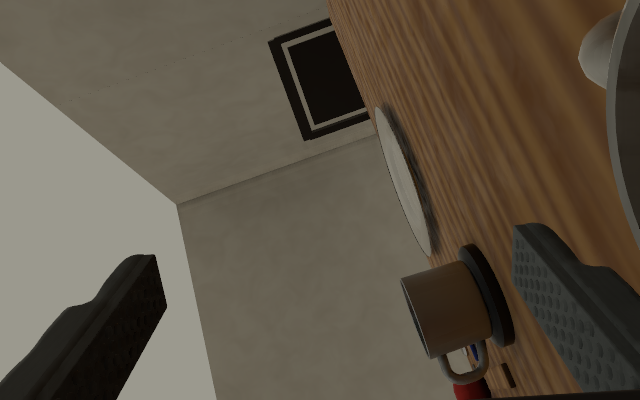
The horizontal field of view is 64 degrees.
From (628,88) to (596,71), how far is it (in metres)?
0.017

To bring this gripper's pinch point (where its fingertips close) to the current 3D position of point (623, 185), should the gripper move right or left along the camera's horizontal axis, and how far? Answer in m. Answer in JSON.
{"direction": "right", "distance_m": 0.059}

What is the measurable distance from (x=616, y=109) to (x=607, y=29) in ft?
0.097

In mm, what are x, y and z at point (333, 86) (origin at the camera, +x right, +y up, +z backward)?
(59, 499, -2247)

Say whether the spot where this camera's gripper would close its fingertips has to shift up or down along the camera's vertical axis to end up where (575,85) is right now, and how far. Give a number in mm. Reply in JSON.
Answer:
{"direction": "up", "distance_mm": 77}

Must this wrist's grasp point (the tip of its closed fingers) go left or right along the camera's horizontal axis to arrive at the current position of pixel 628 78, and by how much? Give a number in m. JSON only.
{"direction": "right", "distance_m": 0.054}

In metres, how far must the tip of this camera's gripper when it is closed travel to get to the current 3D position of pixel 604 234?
0.181

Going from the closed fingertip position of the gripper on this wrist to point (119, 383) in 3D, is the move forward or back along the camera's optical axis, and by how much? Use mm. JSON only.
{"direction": "back", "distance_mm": 31}

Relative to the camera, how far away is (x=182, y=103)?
5.493 metres

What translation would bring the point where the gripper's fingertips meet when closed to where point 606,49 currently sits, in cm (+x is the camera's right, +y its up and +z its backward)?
(5.8, 5.4, 5.0)

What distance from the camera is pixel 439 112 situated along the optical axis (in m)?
0.527

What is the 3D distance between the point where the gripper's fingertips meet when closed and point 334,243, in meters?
6.776

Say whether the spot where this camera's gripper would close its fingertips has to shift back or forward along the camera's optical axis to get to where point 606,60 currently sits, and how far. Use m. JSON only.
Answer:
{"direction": "back", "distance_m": 0.052}

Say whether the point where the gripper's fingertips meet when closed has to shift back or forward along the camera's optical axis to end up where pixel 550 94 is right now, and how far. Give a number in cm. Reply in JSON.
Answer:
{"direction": "forward", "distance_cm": 11.3}

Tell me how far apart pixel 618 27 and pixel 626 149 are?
0.027 m

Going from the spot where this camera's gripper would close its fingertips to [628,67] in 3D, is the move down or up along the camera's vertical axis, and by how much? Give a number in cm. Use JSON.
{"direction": "up", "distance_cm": 4.6}

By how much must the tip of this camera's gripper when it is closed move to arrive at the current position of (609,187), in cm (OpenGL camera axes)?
(13.7, 2.7, -8.6)

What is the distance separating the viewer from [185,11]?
440.3cm

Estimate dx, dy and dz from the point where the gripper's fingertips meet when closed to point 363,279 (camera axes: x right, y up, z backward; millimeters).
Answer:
(563, -1016, -6512)

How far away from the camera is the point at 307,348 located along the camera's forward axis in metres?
6.481
